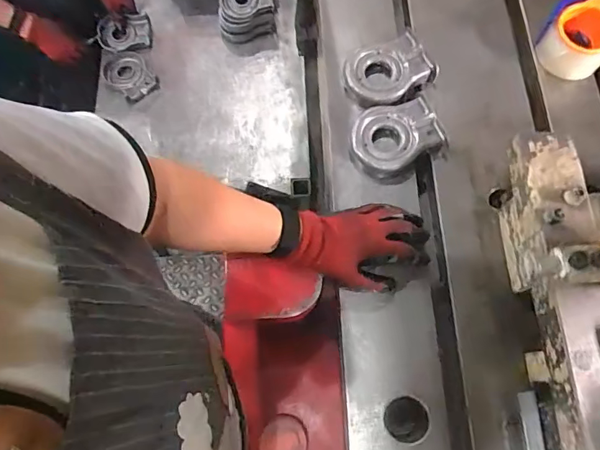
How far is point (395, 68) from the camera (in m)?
0.65
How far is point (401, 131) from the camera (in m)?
0.62
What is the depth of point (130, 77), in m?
1.09
